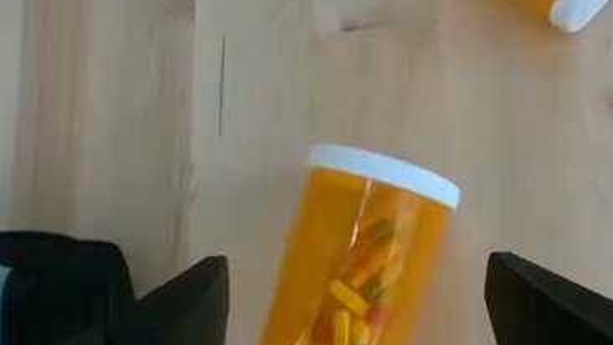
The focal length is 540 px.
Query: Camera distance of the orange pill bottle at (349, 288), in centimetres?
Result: 15.0cm
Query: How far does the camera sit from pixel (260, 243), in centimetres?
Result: 19.6cm
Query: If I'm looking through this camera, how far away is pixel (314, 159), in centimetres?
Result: 16.2cm
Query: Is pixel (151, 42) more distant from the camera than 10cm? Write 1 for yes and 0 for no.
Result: 1
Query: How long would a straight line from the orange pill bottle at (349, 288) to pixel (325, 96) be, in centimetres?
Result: 8.0cm
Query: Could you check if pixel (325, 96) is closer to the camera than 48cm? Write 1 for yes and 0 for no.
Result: 1
